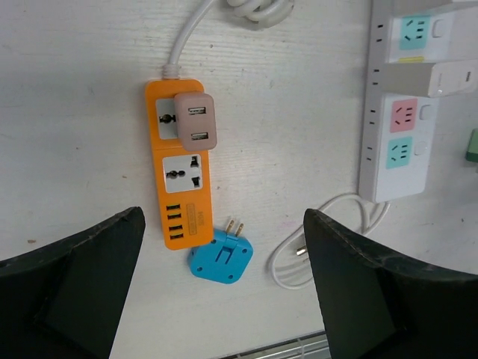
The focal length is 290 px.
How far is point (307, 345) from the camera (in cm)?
44.0
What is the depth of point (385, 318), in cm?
6.9
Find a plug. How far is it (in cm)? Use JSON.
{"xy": [195, 106], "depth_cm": 20.5}
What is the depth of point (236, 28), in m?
0.267
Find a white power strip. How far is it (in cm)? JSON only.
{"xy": [399, 121], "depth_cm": 31.8}
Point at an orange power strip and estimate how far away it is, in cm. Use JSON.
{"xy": [183, 181], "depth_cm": 26.8}
